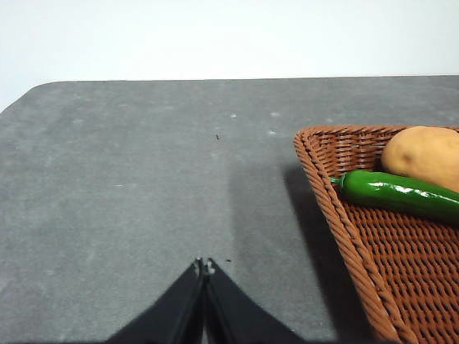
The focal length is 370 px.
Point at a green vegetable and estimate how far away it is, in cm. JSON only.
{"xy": [398, 193], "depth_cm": 33.0}
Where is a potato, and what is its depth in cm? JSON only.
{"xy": [425, 156], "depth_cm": 32.7}
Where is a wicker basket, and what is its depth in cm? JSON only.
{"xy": [360, 244], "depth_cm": 23.7}
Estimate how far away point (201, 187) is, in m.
0.41
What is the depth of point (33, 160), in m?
0.46
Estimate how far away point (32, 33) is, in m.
0.69
